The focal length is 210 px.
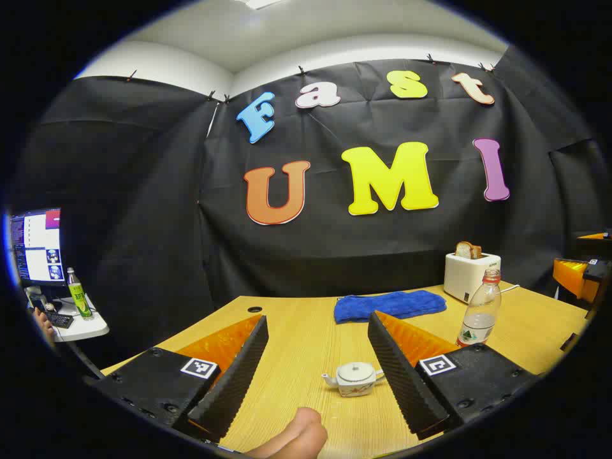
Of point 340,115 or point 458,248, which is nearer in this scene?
point 458,248

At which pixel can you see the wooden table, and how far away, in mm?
(296, 344), 404 mm

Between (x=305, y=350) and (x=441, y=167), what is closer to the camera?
(x=305, y=350)

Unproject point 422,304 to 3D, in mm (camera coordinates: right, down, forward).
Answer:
(321, 236, 462)

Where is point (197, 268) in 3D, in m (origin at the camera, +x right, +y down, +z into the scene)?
(-0.502, 0.197, 0.828)

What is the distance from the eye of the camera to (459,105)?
534 millimetres

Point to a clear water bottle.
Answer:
(480, 309)

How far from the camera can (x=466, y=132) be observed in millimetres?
539

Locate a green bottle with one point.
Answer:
(79, 293)

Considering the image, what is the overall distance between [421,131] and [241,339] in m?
0.886

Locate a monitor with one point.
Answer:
(37, 246)

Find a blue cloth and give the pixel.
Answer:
(390, 305)

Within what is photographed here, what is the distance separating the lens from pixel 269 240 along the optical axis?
2.604ft

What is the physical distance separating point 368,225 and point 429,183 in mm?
287

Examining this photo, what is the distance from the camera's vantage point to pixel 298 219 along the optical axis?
0.771 metres

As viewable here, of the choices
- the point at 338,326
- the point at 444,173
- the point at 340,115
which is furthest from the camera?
the point at 340,115

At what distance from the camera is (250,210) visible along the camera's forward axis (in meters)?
0.842

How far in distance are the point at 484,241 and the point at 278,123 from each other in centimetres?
107.0

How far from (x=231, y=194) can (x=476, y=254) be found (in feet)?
3.224

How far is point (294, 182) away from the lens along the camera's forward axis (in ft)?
2.626

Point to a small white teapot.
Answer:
[352,377]

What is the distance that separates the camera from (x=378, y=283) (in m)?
0.667

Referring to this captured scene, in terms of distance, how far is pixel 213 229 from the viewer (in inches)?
34.77
